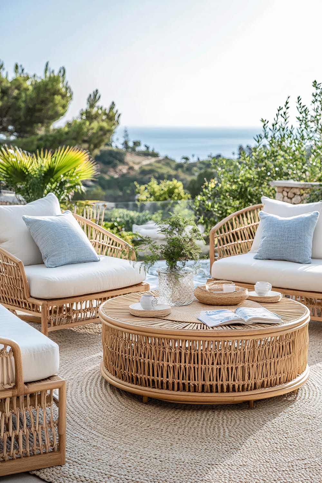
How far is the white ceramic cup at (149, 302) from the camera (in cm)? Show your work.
Opposite edges: (139, 301), (157, 301)
Physical size ≈ 9.3 cm
Size in the image = 157 - 139 = 18 px
Focal length ≈ 480 px
Depth = focal length · physical size / size in the image = 480 · 9.3 / 18 = 248.0 cm
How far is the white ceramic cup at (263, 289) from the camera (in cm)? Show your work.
Opposite edges: (254, 287), (271, 287)
Physical size ≈ 10.2 cm
Size in the image = 271 - 254 = 17 px
Depth = focal length · physical size / size in the image = 480 · 10.2 / 17 = 288.0 cm
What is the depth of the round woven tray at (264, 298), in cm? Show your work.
Opposite edges: (248, 296), (282, 297)
Physical size ≈ 19.8 cm
Size in the image = √((282 - 248)² + (297 - 296)²) = 34 px
Depth = focal length · physical size / size in the image = 480 · 19.8 / 34 = 279.5 cm
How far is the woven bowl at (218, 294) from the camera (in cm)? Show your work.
Opposite edges: (194, 293), (248, 293)
Physical size ≈ 30.5 cm
Size in the image = 248 - 194 = 54 px
Depth = focal length · physical size / size in the image = 480 · 30.5 / 54 = 271.1 cm
